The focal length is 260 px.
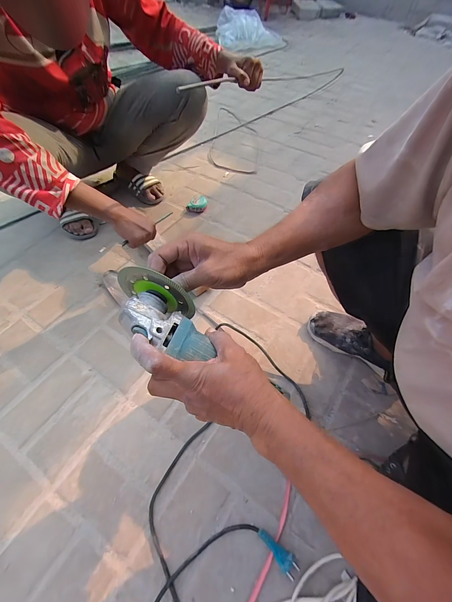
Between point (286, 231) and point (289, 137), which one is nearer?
point (286, 231)

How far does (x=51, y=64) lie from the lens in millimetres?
607

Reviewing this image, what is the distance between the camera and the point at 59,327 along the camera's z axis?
73.5 cm

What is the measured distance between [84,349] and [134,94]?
83.0 centimetres

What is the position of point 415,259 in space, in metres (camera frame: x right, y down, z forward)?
(0.307, -0.067, 0.422)

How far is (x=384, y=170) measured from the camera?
0.29 m

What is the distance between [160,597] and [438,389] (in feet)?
1.87

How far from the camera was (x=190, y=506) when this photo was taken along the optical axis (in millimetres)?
527

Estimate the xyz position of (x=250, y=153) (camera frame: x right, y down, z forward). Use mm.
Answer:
(116, -709, 1250)

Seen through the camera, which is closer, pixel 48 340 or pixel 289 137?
pixel 48 340

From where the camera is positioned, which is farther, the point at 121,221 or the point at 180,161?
the point at 180,161

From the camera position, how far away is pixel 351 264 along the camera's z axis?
18.38 inches

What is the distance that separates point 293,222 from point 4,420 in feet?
2.46

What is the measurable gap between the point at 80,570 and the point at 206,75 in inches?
47.61

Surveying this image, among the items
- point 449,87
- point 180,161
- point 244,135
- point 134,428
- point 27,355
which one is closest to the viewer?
point 449,87

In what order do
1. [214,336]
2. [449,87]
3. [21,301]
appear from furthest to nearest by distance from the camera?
[21,301], [214,336], [449,87]

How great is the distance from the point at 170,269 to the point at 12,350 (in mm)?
620

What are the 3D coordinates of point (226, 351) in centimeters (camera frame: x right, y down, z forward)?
(0.0, 5.7, 29.4)

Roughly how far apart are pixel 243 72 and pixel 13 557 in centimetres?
115.7

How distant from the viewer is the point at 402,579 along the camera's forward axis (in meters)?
0.18

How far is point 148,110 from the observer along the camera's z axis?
78.4cm

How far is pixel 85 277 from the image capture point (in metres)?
0.84

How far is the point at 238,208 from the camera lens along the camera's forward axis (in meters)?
1.02
